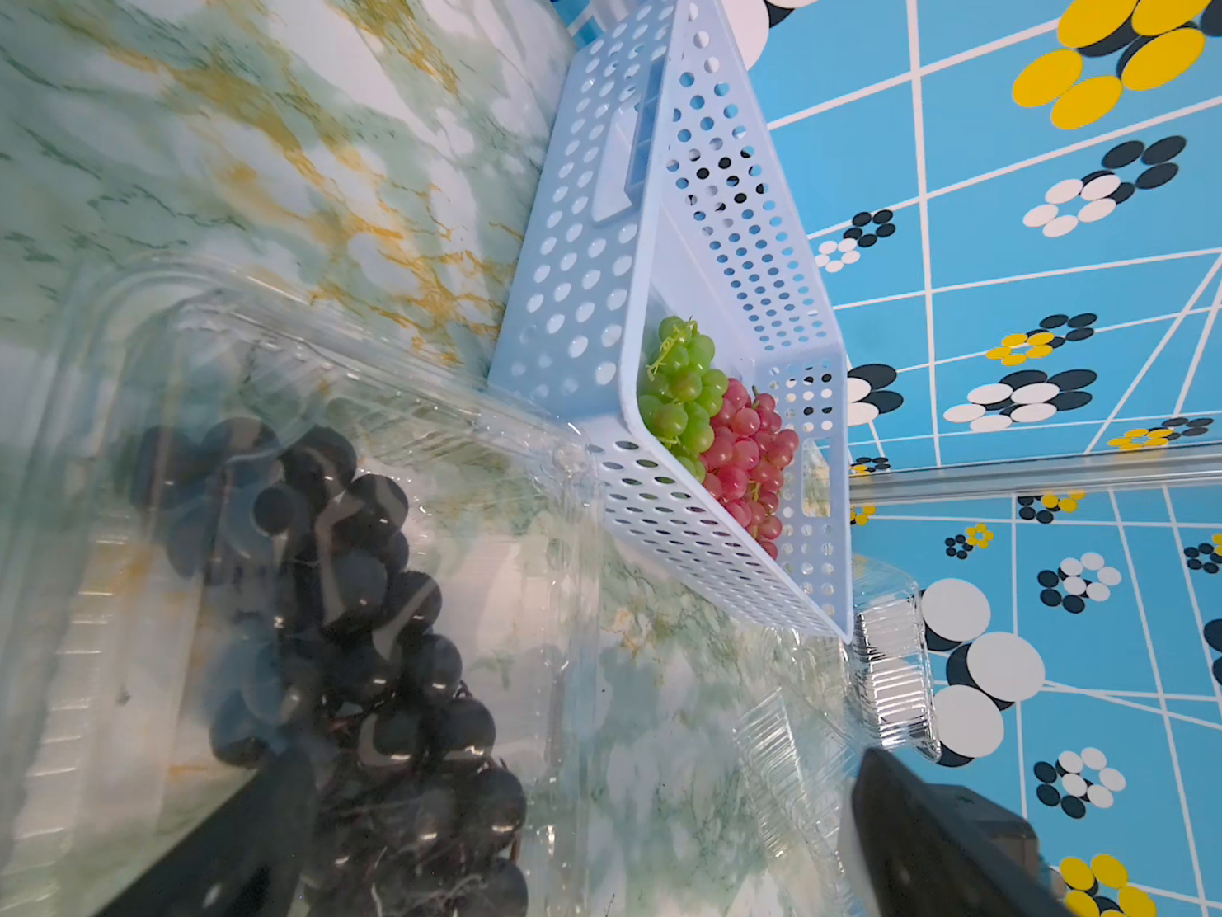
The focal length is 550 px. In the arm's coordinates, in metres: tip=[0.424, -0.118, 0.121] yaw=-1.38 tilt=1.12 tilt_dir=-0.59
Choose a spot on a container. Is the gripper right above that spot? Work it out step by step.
Container: pixel (147, 657)
Going straight down, the gripper lands at: (324, 726)
Offset right in the image ≈ -0.028 m
Offset up in the image ≈ 0.016 m
Image right, in the arm's axes = (cos(yaw), sin(yaw)) = (cos(-1.38), sin(-1.38)) = (0.190, -0.982)
Image up, in the arm's axes = (-sin(yaw), cos(yaw)) = (0.982, 0.190)
Move = offset right × image right + offset up × image up = -0.028 × (0.190, -0.982) + 0.016 × (0.982, 0.190) = (0.010, 0.031) m
New position = tip + move = (0.424, -0.118) + (0.010, 0.031) = (0.434, -0.087) m
Distance to move = √(0.010² + 0.031²) = 0.033 m
Lined up (within 0.02 m)? 0.033 ≥ 0.02, so no
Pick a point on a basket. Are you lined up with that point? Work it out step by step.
Basket: pixel (636, 265)
Going straight down, the gripper lands at: (324, 726)
Offset right in the image ≈ 0.069 m
Offset up in the image ≈ 0.133 m
Image right, in the arm's axes = (cos(yaw), sin(yaw)) = (cos(-1.38), sin(-1.38)) = (0.190, -0.982)
Image up, in the arm's axes = (-sin(yaw), cos(yaw)) = (0.982, 0.190)
Move = offset right × image right + offset up × image up = 0.069 × (0.190, -0.982) + 0.133 × (0.982, 0.190) = (0.144, -0.042) m
New position = tip + move = (0.424, -0.118) + (0.144, -0.042) = (0.568, -0.160) m
Distance to move = √(0.144² + (-0.042)²) = 0.150 m
Lined up (within 0.02 m)? 0.150 ≥ 0.02, so no
